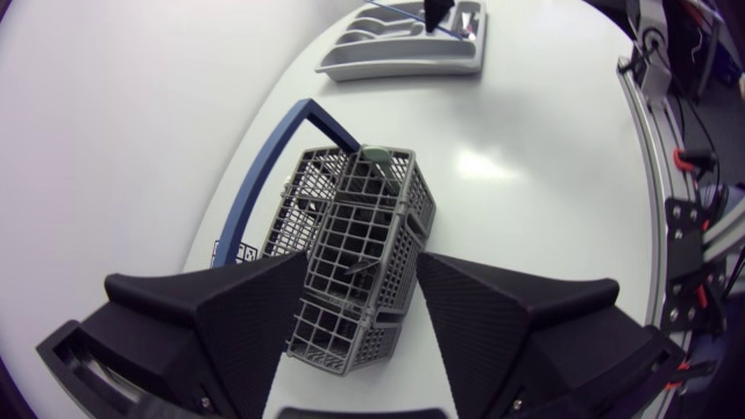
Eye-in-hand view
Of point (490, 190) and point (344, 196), point (490, 190) is lower.
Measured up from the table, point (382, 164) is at 11.8 centimeters.
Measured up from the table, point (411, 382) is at 0.0 centimeters.
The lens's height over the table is 32.2 centimeters.
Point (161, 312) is 29.8 centimeters above the table.
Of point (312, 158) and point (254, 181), point (312, 158) is lower.
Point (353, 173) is 12.4 centimeters above the table.
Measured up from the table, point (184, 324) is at 29.5 centimeters.
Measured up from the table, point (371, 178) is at 11.7 centimeters.
